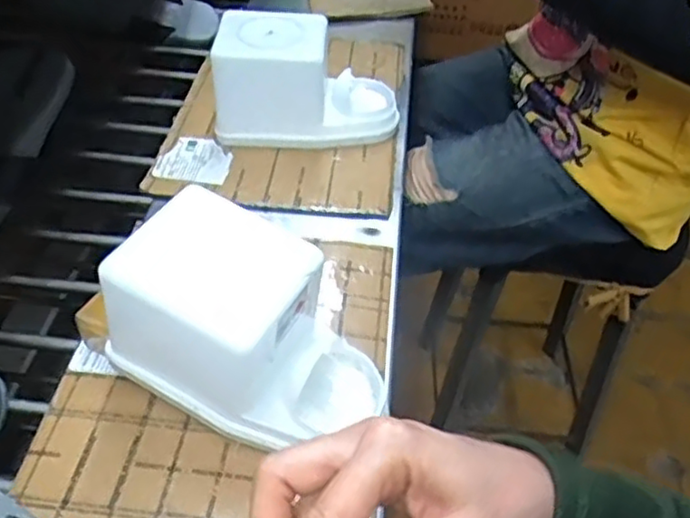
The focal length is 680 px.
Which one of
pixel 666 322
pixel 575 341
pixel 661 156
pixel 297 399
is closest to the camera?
pixel 297 399

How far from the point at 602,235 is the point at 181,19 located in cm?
65.3

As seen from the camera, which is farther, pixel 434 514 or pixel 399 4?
pixel 399 4

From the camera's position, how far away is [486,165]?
85.0 cm

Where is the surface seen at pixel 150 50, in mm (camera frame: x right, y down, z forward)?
(-267, -287, 931)

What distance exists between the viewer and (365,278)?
22.80 inches

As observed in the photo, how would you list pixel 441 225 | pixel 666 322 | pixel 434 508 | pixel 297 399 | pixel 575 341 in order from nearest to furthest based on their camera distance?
pixel 434 508 < pixel 297 399 < pixel 441 225 < pixel 575 341 < pixel 666 322

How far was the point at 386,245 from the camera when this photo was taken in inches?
24.10

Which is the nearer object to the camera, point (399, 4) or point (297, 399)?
point (297, 399)

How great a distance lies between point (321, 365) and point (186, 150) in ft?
1.20

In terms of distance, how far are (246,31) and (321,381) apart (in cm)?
39.7

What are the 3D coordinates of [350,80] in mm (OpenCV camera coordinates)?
(6, -193, 729)

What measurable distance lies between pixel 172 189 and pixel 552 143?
0.46 m

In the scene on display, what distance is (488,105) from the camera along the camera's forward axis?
1.05 meters

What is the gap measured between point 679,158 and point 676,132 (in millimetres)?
31

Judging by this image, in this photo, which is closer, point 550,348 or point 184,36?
point 184,36

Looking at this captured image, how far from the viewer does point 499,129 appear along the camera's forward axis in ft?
2.92

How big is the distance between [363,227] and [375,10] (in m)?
0.47

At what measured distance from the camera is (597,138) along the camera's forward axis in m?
0.80

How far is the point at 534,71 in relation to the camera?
0.88 metres

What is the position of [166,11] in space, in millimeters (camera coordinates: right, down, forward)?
(-260, -360, 982)

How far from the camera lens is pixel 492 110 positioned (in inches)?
41.30

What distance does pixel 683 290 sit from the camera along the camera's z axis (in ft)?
5.84
